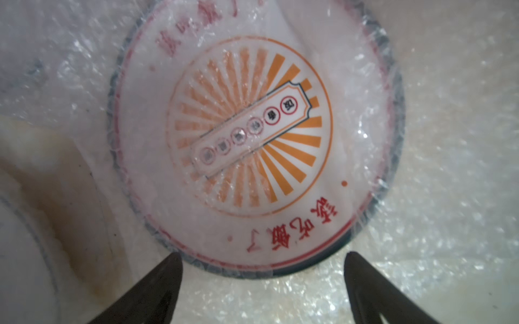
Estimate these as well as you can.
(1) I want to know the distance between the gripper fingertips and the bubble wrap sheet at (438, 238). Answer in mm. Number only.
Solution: 111
